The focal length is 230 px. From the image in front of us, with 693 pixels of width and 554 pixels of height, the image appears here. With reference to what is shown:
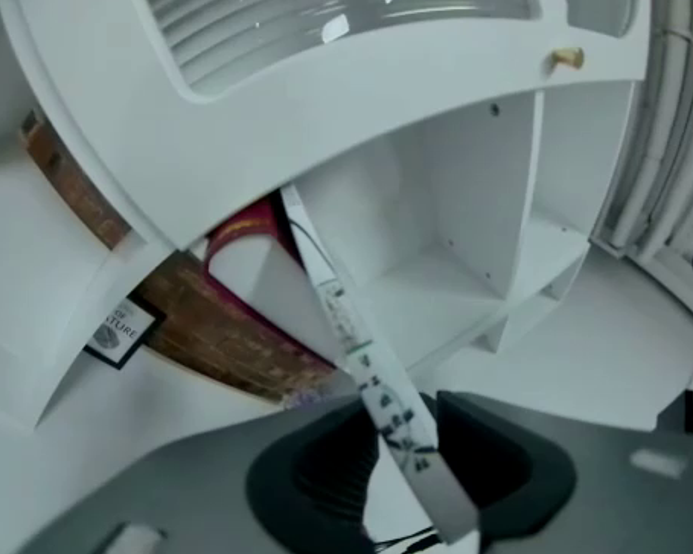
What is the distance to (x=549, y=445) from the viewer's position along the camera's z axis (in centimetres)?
3.5

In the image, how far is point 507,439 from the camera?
0.043 m

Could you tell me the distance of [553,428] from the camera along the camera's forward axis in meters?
0.040

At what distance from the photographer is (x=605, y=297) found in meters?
0.313

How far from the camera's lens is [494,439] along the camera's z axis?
1.91 inches

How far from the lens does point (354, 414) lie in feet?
0.244

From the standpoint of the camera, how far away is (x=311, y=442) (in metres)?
0.058

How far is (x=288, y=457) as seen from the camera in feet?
0.167
